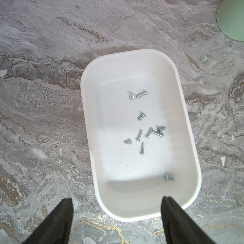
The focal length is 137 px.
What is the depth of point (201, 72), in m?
0.29
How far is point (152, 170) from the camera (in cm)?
26.2
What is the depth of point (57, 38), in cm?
29.5
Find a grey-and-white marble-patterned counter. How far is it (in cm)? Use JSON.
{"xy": [20, 116], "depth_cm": 27.1}
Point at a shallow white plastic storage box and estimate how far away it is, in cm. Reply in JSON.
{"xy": [89, 118], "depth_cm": 21.2}
